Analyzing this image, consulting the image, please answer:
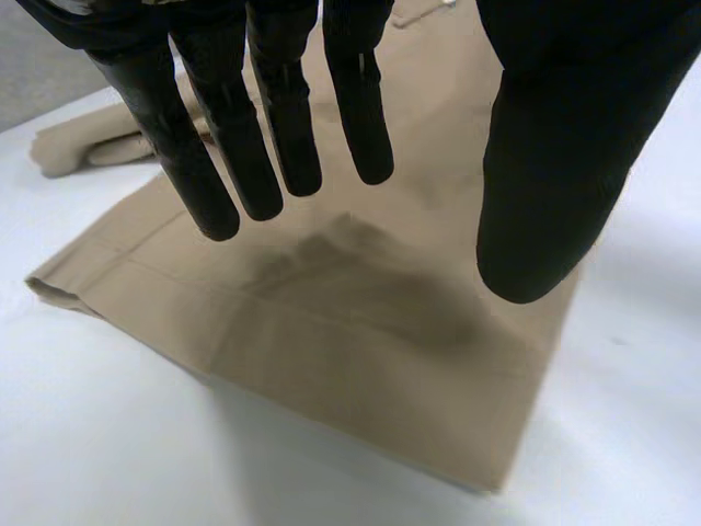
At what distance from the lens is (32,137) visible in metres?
0.565

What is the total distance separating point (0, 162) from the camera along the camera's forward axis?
1.708 ft

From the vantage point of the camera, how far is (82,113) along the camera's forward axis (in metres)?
0.607

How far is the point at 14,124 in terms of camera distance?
2.053 feet

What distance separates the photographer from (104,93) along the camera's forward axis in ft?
2.144

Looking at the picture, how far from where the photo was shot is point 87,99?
0.651 meters

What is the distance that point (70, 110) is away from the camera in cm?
62.7
